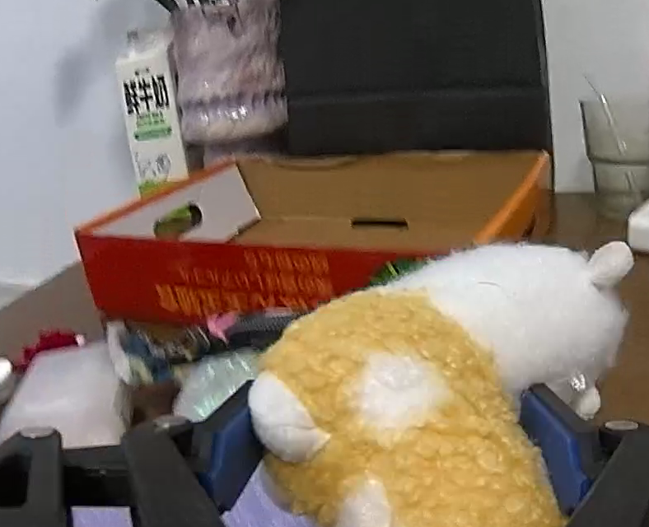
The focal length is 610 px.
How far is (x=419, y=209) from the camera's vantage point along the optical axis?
0.56 meters

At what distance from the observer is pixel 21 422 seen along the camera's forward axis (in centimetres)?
27.5

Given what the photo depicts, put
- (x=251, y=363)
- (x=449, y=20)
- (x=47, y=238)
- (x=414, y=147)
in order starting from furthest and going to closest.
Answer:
(x=47, y=238)
(x=414, y=147)
(x=449, y=20)
(x=251, y=363)

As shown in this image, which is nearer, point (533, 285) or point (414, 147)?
point (533, 285)

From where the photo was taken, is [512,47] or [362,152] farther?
[362,152]

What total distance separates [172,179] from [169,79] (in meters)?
0.12

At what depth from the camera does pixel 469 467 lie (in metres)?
0.10

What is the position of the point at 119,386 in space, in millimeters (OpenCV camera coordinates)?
(-109, 65, 308)

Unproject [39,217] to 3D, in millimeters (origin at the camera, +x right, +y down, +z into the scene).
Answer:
(-504, -77, 997)

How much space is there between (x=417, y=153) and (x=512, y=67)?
4.55 inches

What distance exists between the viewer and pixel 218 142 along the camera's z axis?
2.097 ft

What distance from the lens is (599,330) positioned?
0.15m

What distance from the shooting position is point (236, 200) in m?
0.64

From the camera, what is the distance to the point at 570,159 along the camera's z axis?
620 millimetres

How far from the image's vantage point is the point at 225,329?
30.6 centimetres

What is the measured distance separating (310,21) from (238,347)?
388 millimetres

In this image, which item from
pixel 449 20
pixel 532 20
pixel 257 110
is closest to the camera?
pixel 532 20

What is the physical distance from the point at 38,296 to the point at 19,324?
2.71 inches

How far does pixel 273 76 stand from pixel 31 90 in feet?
1.70

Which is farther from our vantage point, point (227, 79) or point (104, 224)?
point (227, 79)

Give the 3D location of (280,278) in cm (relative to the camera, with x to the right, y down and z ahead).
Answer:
(-2.7, 0.9, 37.5)

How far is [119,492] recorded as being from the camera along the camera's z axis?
3.49 inches

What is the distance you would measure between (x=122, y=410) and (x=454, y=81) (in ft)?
1.32
